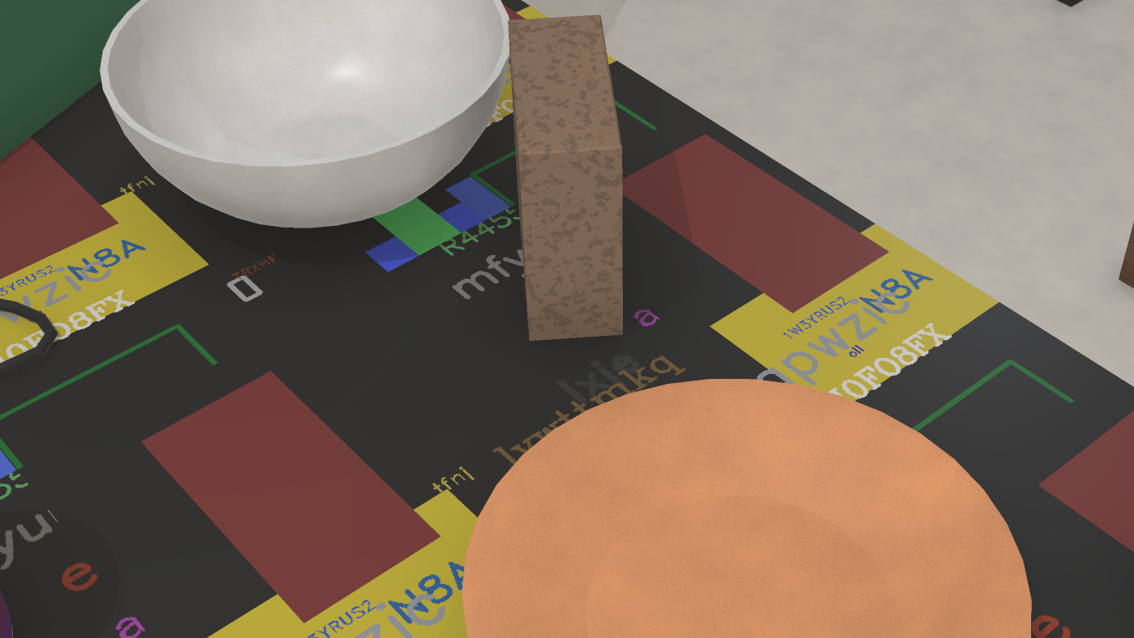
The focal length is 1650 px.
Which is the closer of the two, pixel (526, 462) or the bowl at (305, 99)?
Pixel (526, 462)
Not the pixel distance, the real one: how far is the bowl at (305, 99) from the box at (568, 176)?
203mm
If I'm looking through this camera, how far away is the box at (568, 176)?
567mm
